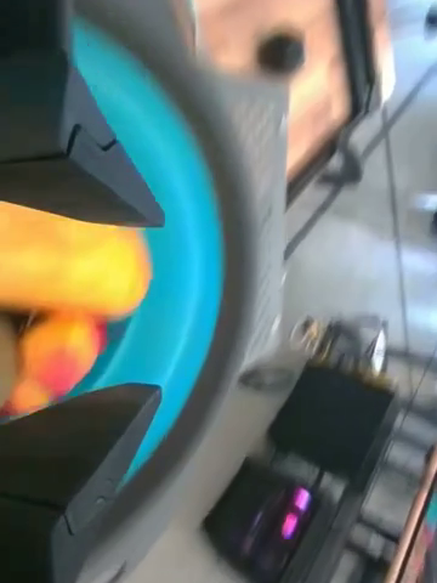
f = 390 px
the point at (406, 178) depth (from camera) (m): 3.35
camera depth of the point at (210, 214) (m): 0.18
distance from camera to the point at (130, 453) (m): 0.08
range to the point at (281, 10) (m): 0.50
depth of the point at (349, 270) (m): 2.87
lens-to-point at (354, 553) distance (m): 2.40
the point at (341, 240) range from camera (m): 2.70
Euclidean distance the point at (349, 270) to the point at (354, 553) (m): 1.79
